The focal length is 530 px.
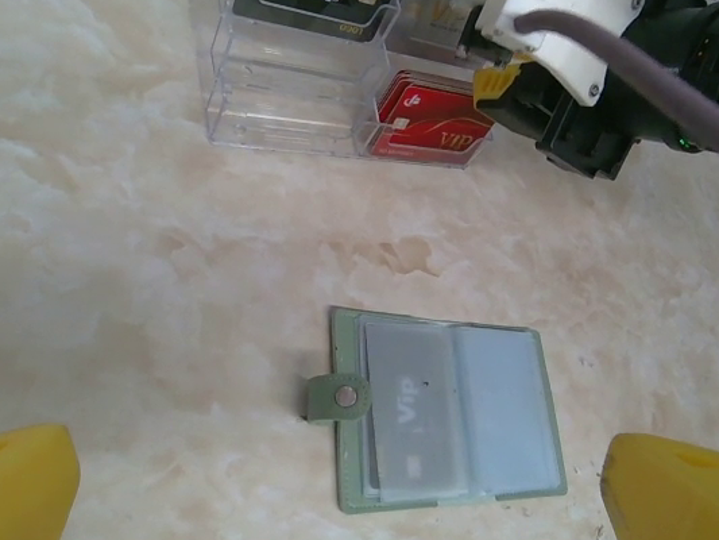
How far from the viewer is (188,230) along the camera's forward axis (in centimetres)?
27.1

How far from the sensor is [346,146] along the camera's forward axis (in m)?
0.347

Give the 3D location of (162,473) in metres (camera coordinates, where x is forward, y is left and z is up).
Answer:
(0.225, 0.085, -0.088)

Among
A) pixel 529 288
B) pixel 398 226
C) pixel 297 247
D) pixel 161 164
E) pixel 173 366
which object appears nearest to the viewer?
pixel 173 366

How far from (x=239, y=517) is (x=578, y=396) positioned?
249 mm

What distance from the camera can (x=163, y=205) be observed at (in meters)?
0.269

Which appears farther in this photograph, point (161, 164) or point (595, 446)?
point (595, 446)

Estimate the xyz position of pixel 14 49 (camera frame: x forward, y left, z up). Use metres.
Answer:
(0.257, 0.175, 0.112)

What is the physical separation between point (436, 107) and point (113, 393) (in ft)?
0.817

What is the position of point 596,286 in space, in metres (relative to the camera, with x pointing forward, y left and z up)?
(0.430, -0.189, -0.013)

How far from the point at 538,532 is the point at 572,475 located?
0.157 ft

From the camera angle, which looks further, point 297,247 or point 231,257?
point 297,247

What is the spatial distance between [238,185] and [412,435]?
0.548ft

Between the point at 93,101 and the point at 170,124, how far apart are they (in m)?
0.040

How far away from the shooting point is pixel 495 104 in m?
0.286

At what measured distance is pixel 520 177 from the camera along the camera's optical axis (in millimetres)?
431

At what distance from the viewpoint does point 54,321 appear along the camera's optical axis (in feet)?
0.735

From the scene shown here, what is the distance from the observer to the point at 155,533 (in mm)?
216

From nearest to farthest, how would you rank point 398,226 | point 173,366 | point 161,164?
point 173,366 < point 161,164 < point 398,226

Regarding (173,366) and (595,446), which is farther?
(595,446)

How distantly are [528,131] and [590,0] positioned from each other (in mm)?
82

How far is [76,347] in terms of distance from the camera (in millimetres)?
225

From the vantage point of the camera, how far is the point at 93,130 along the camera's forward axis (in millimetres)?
264
